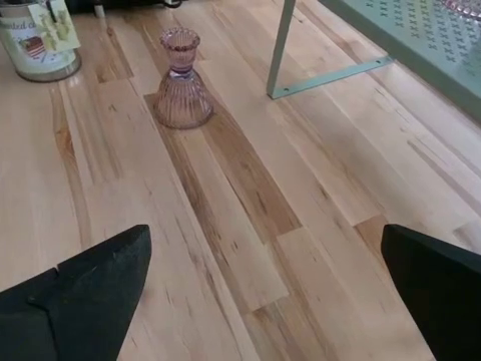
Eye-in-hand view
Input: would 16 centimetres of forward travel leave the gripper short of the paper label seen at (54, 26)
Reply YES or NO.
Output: YES
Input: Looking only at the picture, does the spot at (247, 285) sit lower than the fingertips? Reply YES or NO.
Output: YES
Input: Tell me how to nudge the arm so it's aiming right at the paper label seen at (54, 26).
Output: 22.0 centimetres left and 9.1 centimetres up
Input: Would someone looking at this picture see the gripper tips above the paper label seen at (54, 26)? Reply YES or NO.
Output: NO
